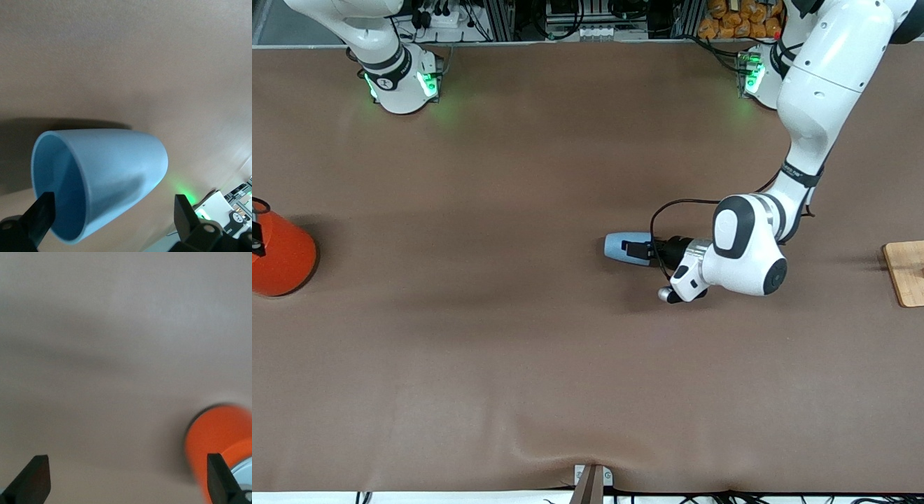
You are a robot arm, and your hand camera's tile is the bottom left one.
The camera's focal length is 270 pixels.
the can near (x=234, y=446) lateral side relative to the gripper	Right
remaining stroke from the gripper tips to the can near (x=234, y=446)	10 inches
